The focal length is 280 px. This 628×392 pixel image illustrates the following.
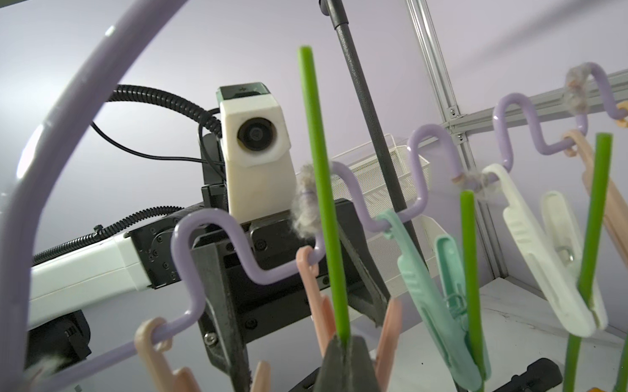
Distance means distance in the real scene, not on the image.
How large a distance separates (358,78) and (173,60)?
0.476m

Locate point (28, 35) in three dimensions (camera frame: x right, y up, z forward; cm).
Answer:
(-54.8, 29.1, 61.2)

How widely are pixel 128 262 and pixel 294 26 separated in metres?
0.566

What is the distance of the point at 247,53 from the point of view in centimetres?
64.6

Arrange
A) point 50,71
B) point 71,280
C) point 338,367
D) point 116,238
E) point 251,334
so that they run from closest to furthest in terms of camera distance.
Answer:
point 338,367, point 251,334, point 116,238, point 71,280, point 50,71

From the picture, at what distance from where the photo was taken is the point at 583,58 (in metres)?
0.354

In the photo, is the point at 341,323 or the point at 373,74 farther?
the point at 373,74

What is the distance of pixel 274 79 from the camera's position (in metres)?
0.656

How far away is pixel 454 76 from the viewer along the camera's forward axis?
2.066ft

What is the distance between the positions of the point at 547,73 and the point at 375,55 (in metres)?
0.360

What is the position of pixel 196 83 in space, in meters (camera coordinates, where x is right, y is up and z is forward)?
(-0.249, 0.228, 0.644)

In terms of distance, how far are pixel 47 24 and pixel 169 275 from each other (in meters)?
0.639

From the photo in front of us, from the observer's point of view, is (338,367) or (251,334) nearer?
(338,367)

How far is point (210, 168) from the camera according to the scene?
0.268m

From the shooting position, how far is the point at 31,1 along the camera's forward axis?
60.8 cm

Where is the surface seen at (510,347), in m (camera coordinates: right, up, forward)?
(0.374, -0.268, 0.505)

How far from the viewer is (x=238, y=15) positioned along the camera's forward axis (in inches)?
25.11

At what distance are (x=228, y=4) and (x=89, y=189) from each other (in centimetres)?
46.9

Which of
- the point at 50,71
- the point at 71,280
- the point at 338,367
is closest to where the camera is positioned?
the point at 338,367

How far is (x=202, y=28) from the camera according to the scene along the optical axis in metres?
0.635

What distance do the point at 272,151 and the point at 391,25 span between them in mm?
638

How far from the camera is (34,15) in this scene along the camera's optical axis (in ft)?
2.001
